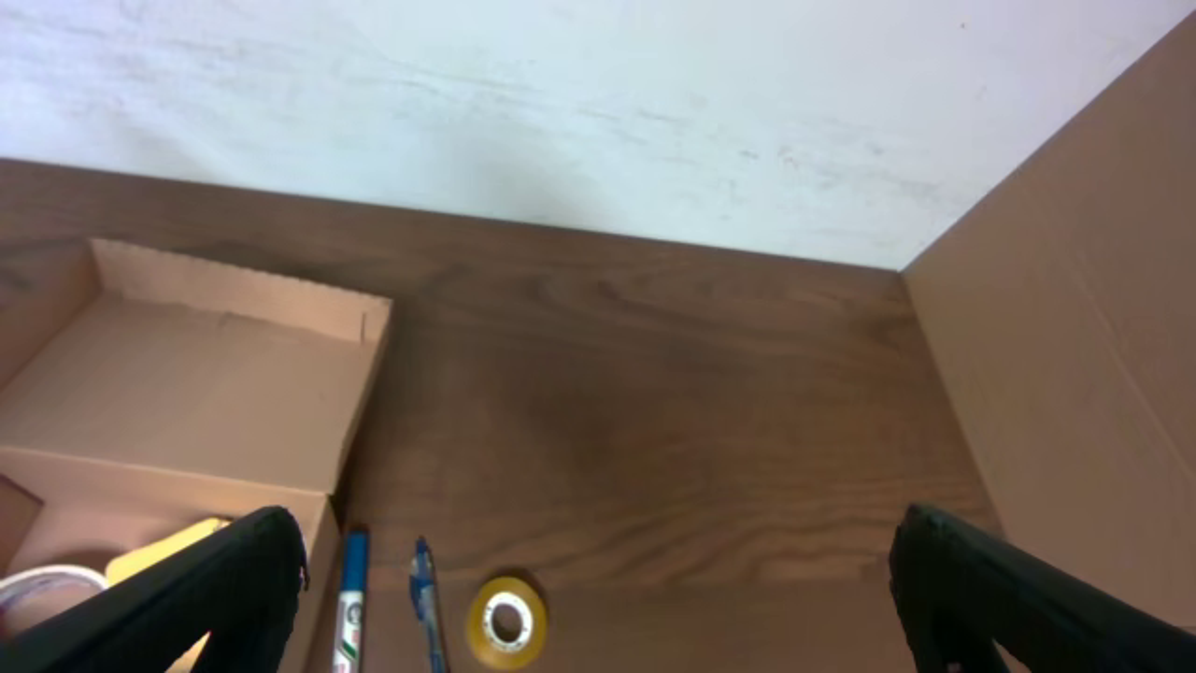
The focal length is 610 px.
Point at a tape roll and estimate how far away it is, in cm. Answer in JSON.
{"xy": [509, 645], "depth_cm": 40.7}
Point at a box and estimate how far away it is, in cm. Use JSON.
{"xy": [159, 430], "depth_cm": 35.3}
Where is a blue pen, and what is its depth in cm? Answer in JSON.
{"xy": [346, 625], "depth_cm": 39.0}
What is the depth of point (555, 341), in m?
0.561
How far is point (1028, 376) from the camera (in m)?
0.574
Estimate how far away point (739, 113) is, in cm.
53.3
